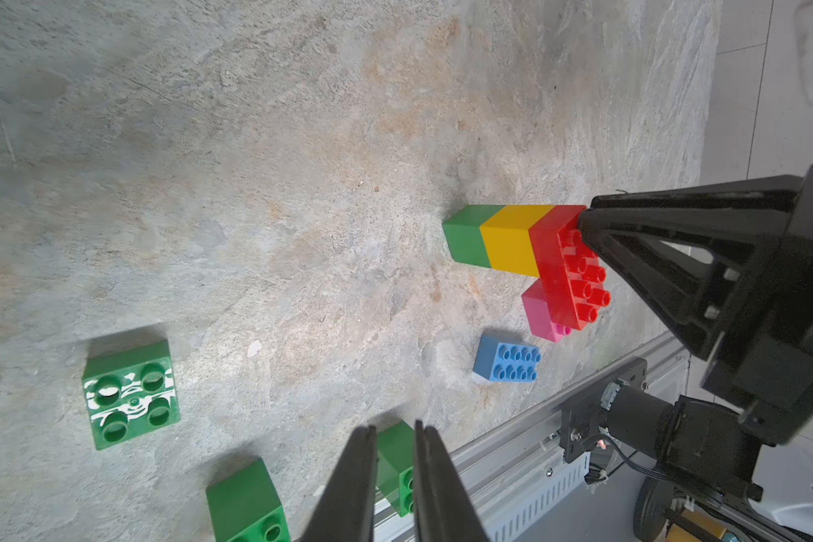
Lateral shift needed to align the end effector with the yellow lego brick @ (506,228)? 2.7 inches right.
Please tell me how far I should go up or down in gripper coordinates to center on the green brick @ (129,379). 1.4 inches down.
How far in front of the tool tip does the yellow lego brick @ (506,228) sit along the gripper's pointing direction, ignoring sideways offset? 5.5 inches.
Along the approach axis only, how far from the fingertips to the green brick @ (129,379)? 2.1 inches.
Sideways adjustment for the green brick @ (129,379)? 4.6 inches left.
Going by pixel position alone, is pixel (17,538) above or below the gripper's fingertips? Below.
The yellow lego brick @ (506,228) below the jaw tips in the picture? No.
